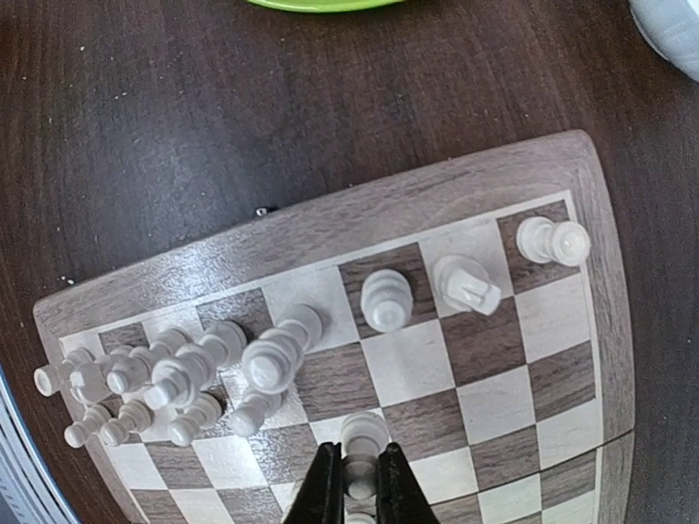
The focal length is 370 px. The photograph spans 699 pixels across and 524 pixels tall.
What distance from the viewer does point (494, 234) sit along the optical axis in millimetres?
130

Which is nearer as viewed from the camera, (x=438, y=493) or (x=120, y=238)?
(x=438, y=493)

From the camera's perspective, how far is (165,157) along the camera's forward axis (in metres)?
0.161

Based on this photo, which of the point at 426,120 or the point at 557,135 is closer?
the point at 557,135

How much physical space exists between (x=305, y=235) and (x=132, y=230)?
100 millimetres

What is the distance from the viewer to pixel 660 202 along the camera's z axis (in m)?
0.146

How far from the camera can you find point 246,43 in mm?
153

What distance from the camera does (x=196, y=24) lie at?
0.153m

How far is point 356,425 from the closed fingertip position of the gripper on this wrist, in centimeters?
1.2

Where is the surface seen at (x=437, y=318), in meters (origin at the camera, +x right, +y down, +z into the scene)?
(0.031, 0.022, 0.135)

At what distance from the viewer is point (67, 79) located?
160 mm

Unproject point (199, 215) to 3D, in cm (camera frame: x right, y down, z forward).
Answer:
(-7.3, -2.0, 16.2)

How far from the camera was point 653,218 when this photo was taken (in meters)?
0.147

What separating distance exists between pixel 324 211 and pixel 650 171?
0.542 ft

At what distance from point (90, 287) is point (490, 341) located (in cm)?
17.9

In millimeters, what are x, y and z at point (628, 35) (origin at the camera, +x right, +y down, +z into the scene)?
(149, -122, 138)

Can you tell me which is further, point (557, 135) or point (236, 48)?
point (236, 48)

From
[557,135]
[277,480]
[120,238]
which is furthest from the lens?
[120,238]

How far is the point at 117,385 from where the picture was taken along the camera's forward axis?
0.102m

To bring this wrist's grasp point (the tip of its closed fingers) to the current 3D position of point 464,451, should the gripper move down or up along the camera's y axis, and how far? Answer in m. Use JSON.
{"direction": "down", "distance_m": 0.027}

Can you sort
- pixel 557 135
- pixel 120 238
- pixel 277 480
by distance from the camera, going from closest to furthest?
1. pixel 557 135
2. pixel 277 480
3. pixel 120 238

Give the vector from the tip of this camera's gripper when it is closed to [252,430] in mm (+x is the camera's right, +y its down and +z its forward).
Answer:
(-37, 5, 23)

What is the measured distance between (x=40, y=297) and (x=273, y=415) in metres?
0.172

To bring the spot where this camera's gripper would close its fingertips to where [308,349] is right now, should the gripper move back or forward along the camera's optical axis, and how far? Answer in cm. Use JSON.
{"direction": "forward", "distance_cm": 3.4}

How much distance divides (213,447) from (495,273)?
14.3cm

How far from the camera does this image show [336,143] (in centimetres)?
15.5
